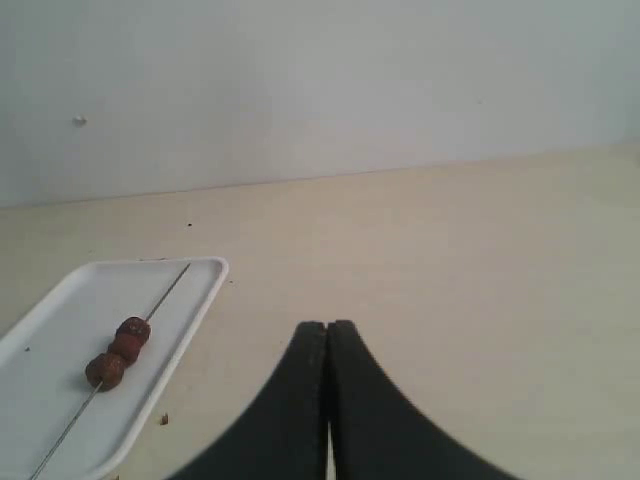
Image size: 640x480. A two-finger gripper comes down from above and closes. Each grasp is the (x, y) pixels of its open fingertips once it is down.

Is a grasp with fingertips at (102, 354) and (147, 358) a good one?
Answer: Yes

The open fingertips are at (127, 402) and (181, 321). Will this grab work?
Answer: No

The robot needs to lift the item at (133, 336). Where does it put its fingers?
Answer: [[89, 399], [150, 320]]

